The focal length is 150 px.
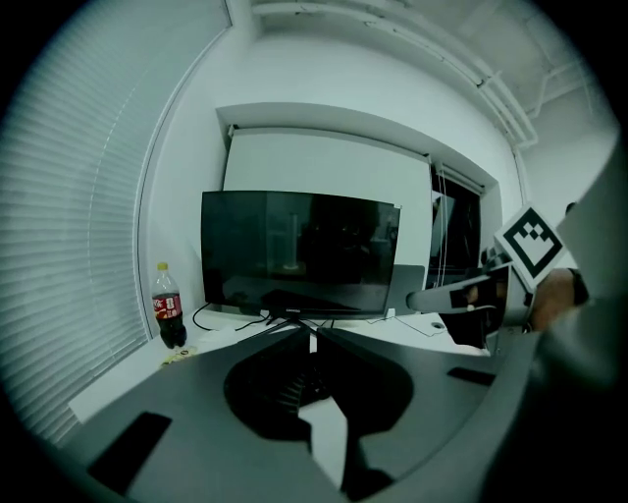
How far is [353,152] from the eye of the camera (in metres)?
0.747

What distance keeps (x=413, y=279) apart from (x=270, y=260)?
1.984 feet

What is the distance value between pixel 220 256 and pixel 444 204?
56.16 inches

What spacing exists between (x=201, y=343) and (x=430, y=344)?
0.771m

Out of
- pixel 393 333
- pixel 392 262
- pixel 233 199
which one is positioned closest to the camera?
pixel 233 199

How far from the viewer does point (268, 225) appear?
0.409 metres

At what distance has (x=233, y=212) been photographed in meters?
0.400

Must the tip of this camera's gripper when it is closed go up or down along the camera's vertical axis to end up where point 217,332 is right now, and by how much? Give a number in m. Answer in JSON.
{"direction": "down", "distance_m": 0.220}

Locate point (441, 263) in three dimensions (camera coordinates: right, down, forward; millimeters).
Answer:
(991, 84, 944)

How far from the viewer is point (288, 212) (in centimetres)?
40.6

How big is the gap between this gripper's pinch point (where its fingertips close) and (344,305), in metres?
0.374

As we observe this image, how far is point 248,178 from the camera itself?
71.9 cm

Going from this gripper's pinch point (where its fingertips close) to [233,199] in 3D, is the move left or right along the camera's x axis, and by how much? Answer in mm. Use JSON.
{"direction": "left", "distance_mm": 246}

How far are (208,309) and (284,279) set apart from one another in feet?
1.628

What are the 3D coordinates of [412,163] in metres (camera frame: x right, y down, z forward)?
(0.648, -0.586, 0.778)

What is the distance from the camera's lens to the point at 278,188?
733 mm

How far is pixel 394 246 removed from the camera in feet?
1.413

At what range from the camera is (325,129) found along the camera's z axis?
73.4 centimetres

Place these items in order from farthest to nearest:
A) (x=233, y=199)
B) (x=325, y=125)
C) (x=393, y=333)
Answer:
1. (x=325, y=125)
2. (x=393, y=333)
3. (x=233, y=199)

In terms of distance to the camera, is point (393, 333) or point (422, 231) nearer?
point (393, 333)

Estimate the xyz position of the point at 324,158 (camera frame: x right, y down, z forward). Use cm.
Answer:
(5.9, -52.3, 73.8)

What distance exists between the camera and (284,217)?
0.407 meters

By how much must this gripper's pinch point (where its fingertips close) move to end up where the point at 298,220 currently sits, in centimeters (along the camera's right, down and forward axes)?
(-5.0, -14.5, 30.0)

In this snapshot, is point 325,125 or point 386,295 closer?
point 386,295

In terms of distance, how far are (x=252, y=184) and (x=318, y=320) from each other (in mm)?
753

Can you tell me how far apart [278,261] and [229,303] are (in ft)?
0.750

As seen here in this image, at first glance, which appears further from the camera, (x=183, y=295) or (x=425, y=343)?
(x=183, y=295)
